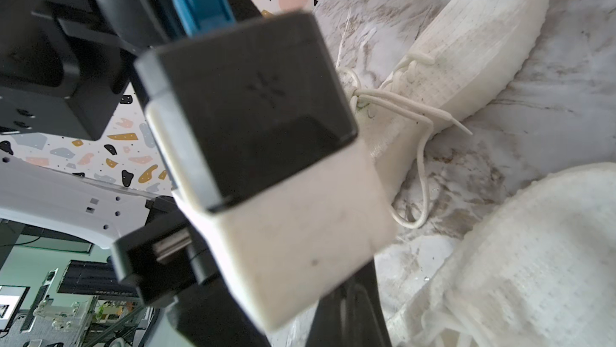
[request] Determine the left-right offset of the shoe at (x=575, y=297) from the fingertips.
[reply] 92 millimeters to the right, approximately.
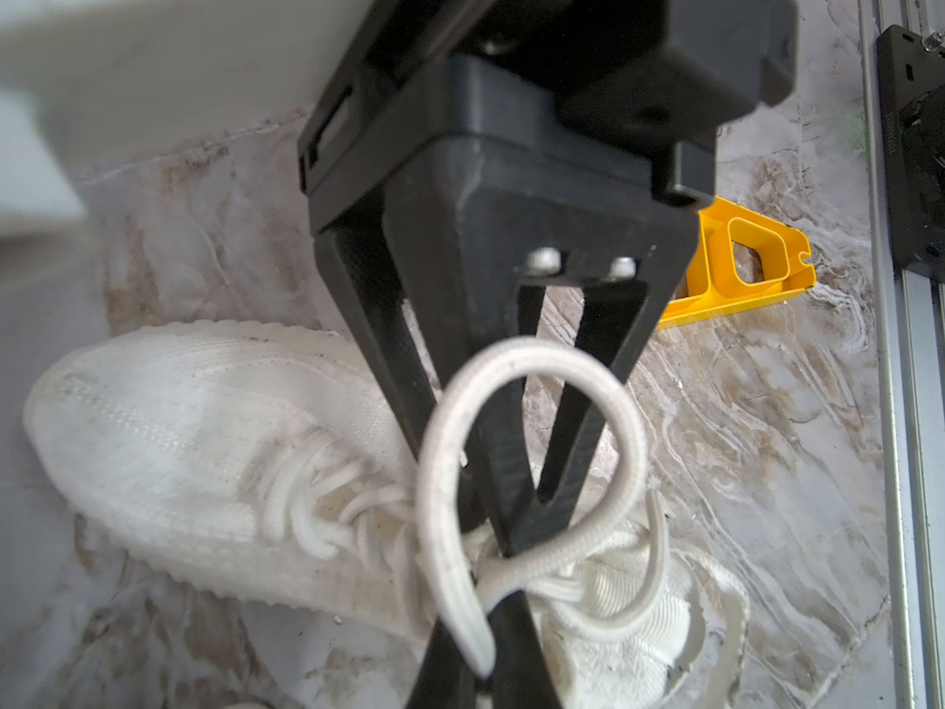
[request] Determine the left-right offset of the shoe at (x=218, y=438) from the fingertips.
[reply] 87 millimeters to the left, approximately.
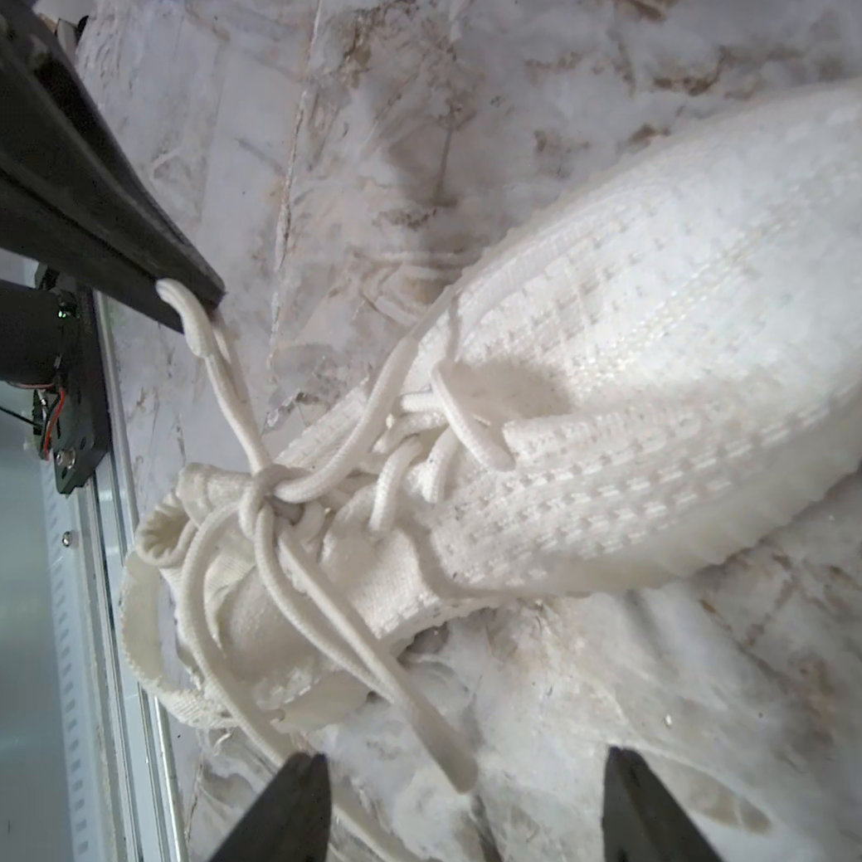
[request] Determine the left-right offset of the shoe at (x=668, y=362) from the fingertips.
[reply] 38 millimeters to the right, approximately.
